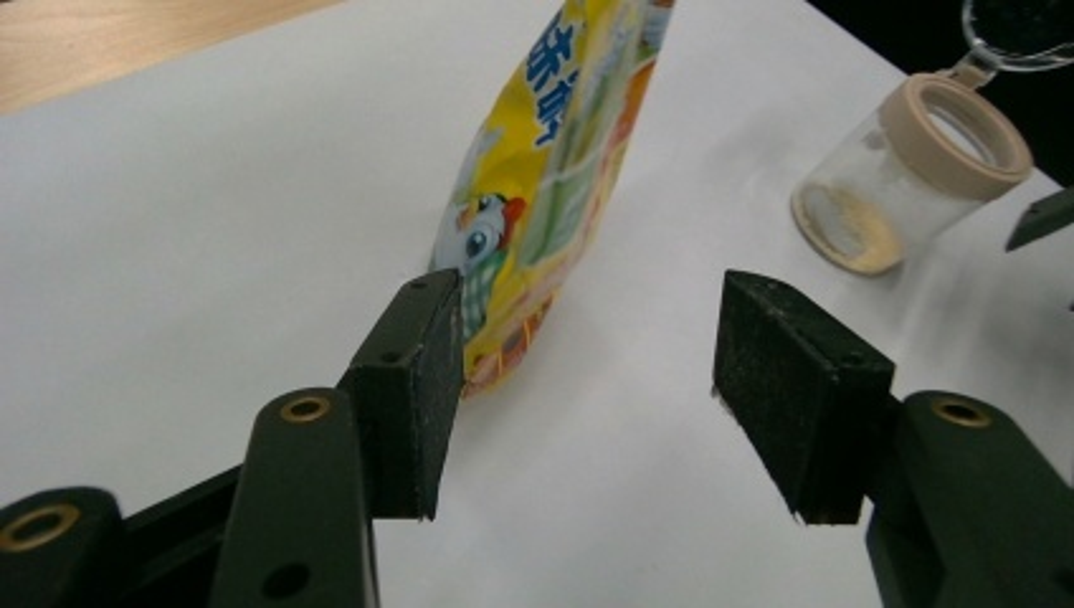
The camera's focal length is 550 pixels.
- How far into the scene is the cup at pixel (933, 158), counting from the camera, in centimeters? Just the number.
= 27.9
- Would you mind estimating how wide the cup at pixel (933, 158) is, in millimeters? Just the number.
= 74
